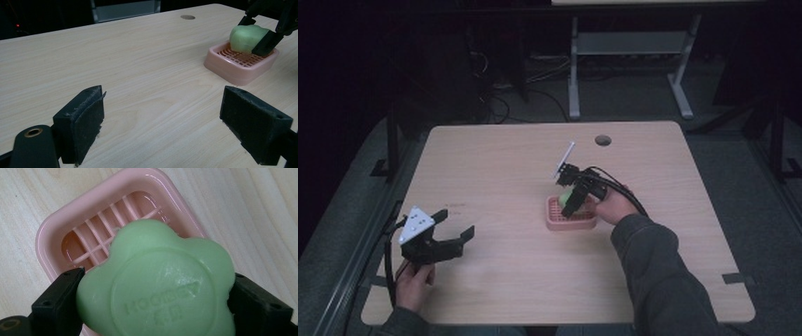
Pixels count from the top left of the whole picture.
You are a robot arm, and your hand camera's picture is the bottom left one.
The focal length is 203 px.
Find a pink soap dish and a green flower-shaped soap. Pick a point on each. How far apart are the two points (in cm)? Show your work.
Pink soap dish: pixel (73, 224), depth ~ 11.5 cm
Green flower-shaped soap: pixel (156, 303), depth ~ 5.9 cm
Difference across the image ~ 5.3 cm
Depth difference = 11.5 - 5.9 = 5.6 cm
Distance = sqrt(difference across the image**2 + depth difference**2) = sqrt(5.3**2 + 5.6**2) = 7.7 cm
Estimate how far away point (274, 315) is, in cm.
6.0
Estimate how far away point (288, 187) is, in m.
0.14
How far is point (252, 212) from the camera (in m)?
0.14
